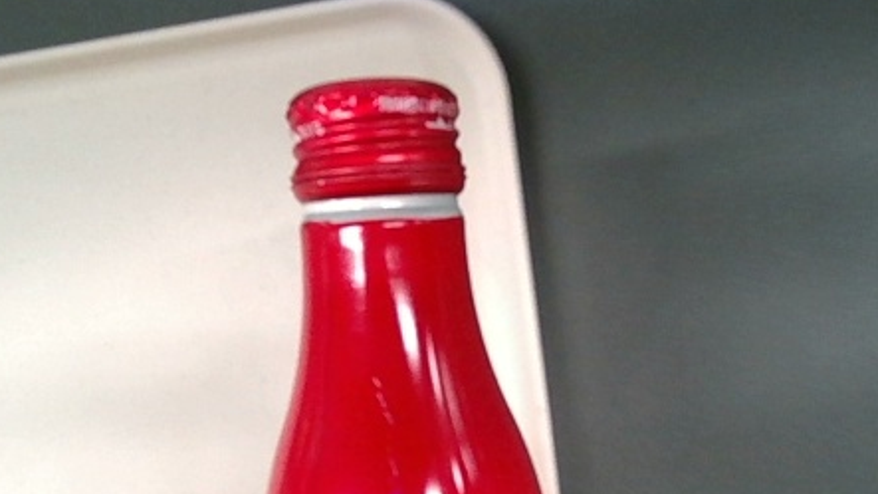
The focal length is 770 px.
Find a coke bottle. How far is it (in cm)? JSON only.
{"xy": [395, 489], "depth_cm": 12.0}
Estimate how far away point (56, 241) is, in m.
0.259
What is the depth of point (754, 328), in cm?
25.4
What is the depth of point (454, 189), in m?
0.126
